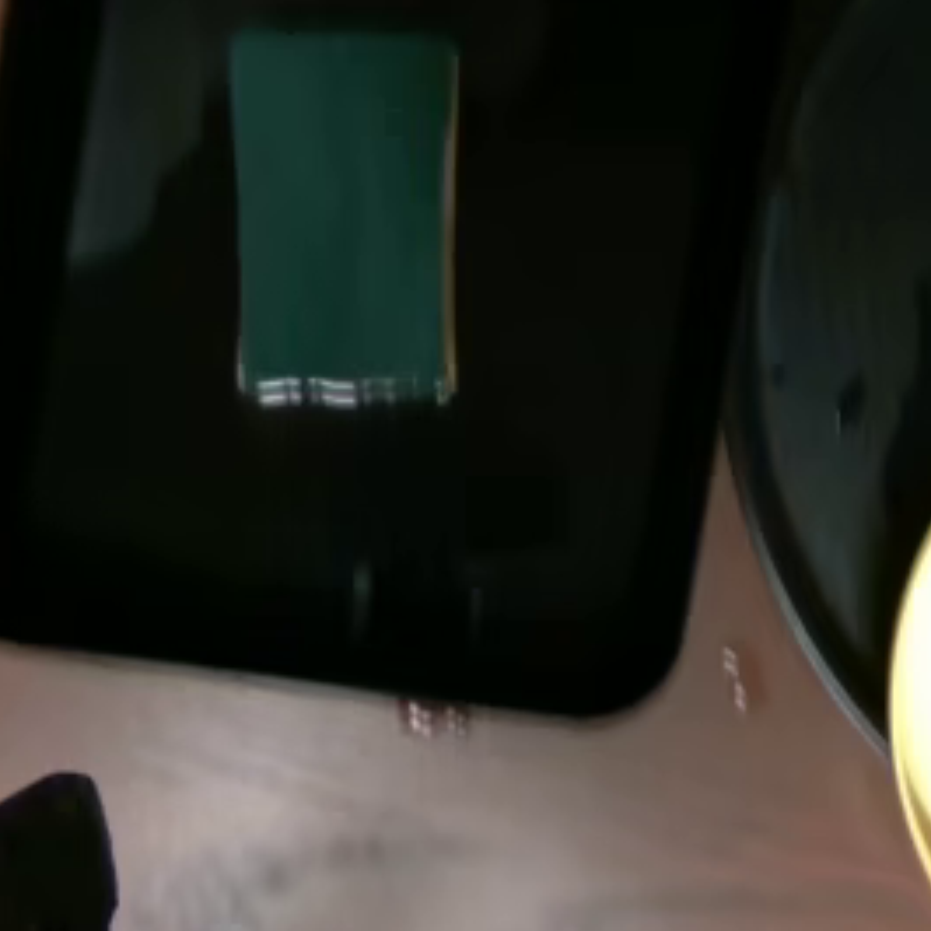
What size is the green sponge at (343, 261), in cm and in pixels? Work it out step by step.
Real size ≈ 9.5 cm
Edges: (343, 29), (343, 407)
Apparent size = 407 − 29 = 378 px
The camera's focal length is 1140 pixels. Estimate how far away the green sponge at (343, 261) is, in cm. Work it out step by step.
Depth = focal length × real size ÷ apparent size = 1140 × 9.5 ÷ 378 = 28.7 cm
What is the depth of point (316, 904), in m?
0.328
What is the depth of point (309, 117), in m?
0.284
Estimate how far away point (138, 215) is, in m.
0.308
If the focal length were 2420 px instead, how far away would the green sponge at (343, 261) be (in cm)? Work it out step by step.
Depth = focal length × real size ÷ apparent size = 2420 × 9.5 ÷ 378 = 60.8 cm
